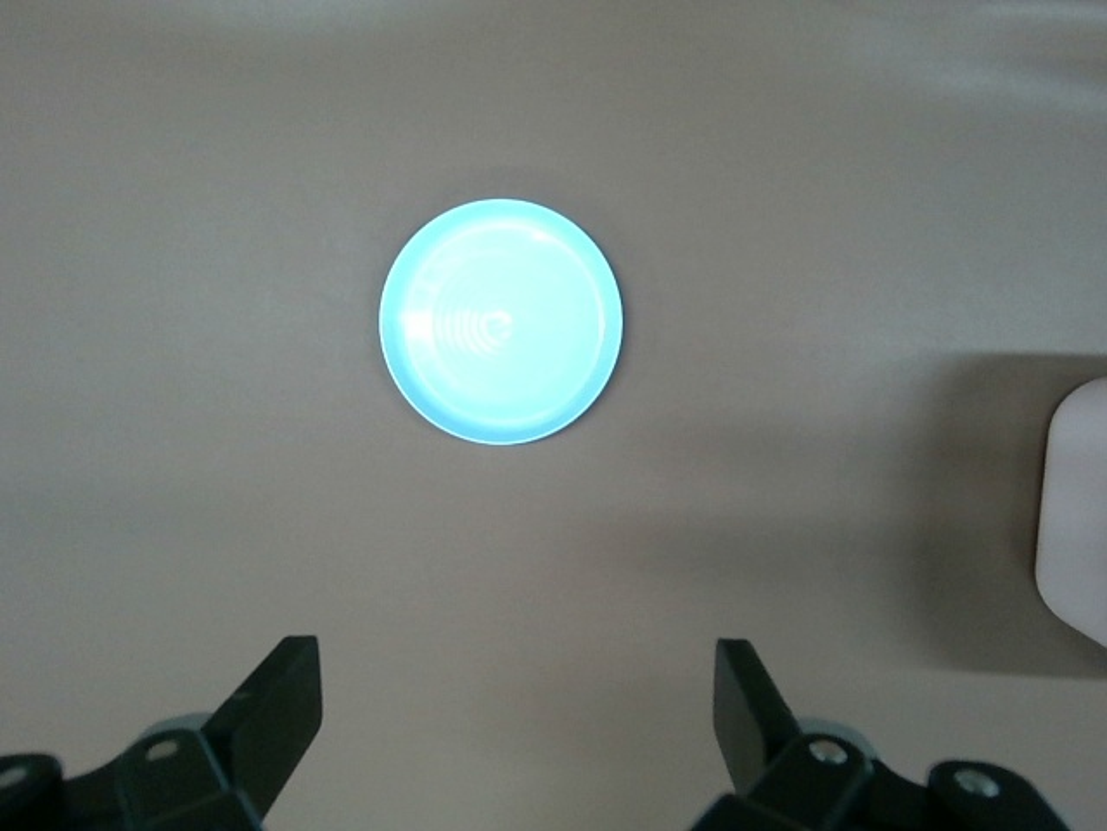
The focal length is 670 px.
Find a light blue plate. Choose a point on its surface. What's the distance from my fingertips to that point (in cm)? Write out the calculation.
Where the fingertips would meet: at (516, 676), depth ≈ 16.4 cm
Light blue plate: at (502, 307), depth ≈ 52.0 cm
Forward = object depth - fingertip depth = 52.0 - 16.4 = 35.6 cm
Right of the fingertips ≈ -3.3 cm
Down from the fingertips ≈ -15.2 cm
Total distance = √(forward² + right² + down²) = √(35.6² + (-3.3)² + (-15.2)²) = 38.8 cm
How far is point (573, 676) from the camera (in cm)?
54.7
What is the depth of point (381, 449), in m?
0.537
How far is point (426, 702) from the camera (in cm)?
55.1
